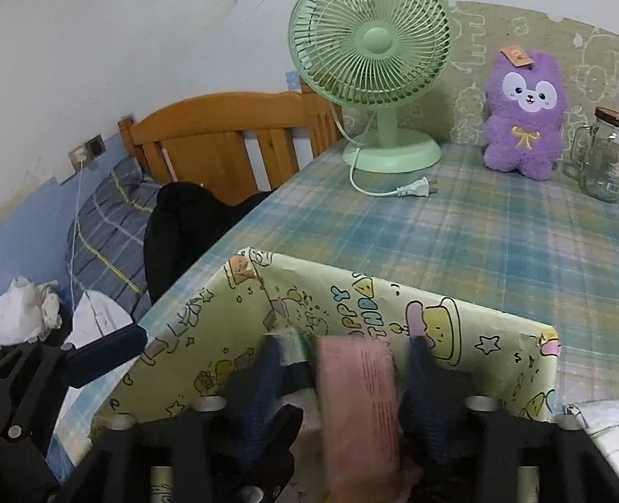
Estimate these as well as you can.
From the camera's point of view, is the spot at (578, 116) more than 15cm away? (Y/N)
Y
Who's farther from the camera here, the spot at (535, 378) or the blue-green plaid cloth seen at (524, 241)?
the blue-green plaid cloth seen at (524, 241)
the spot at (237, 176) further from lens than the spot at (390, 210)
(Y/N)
Y
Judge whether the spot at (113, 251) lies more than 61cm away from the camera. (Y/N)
Y
